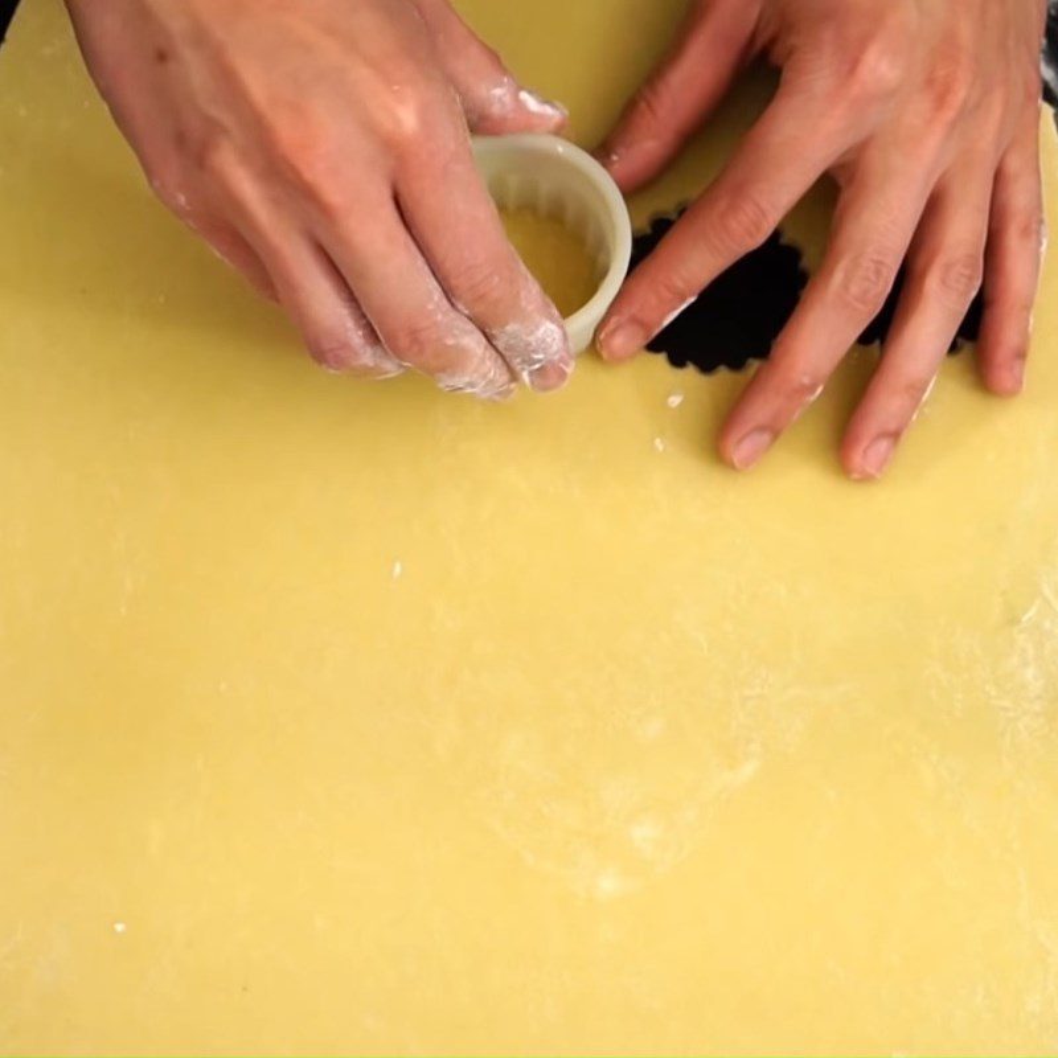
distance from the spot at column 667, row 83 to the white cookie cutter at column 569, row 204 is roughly 0.042 meters
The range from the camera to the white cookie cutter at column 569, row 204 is 0.467 meters.
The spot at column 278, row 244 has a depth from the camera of 0.408 meters.
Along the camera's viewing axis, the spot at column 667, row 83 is 0.475 meters out.
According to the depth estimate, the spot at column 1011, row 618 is 0.445 meters from the camera.
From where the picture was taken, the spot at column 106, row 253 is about 0.480 meters away.
